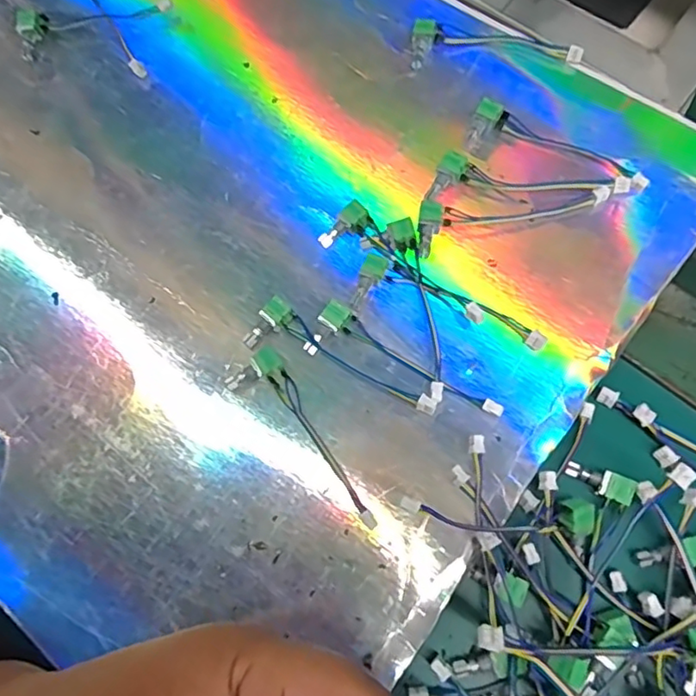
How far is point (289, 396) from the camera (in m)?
0.255
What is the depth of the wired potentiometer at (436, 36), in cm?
32.2
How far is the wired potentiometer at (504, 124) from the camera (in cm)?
29.7
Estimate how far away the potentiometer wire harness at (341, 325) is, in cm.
26.3
